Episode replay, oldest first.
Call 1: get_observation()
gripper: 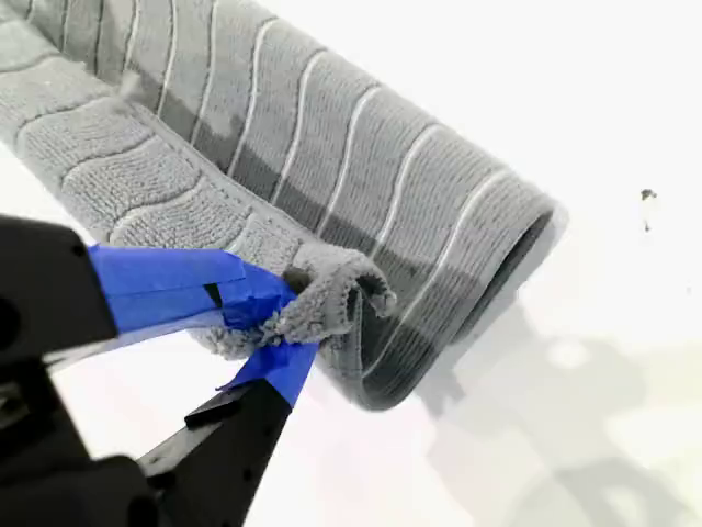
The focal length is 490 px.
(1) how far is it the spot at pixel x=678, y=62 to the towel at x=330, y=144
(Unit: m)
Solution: 0.109 m
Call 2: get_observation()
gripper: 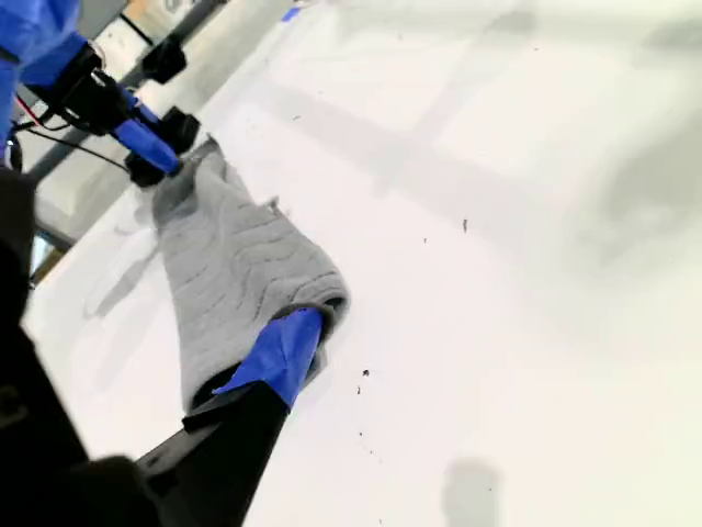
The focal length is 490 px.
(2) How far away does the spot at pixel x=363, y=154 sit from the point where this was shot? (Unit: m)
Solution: 0.333 m
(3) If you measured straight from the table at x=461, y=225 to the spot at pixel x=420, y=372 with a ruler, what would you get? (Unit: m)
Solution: 0.076 m
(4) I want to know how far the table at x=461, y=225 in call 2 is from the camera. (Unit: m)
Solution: 0.245 m
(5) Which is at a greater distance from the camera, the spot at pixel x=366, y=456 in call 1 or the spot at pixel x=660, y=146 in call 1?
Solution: the spot at pixel x=366, y=456 in call 1
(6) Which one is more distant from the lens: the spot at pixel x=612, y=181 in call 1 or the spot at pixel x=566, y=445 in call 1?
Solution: the spot at pixel x=566, y=445 in call 1
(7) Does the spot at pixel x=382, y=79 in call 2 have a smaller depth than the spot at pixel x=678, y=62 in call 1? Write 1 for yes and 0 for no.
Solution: 0
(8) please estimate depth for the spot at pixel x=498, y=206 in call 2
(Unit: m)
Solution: 0.236 m
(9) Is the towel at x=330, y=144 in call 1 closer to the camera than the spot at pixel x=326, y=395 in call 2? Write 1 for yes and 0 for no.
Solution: 1
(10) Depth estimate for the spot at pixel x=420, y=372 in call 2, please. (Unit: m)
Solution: 0.215 m
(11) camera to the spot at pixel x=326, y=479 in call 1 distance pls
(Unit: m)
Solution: 0.243 m
